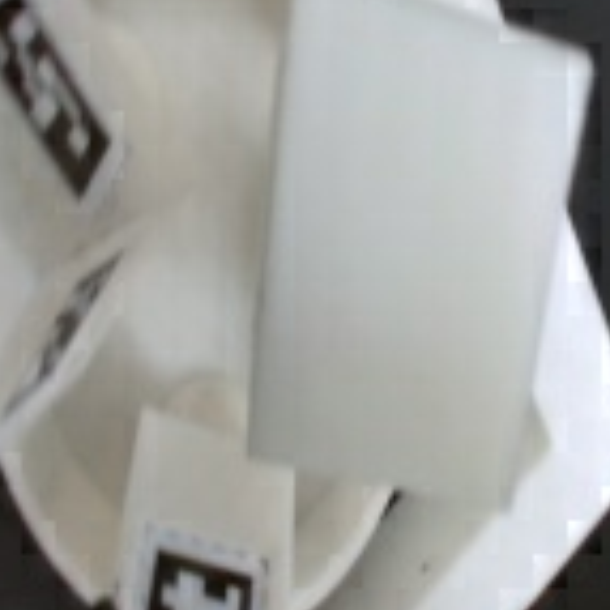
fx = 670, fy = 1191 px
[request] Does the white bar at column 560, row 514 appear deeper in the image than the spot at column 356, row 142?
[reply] yes
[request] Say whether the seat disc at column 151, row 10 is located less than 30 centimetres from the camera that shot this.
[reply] yes
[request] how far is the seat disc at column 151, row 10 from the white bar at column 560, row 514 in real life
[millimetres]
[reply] 124
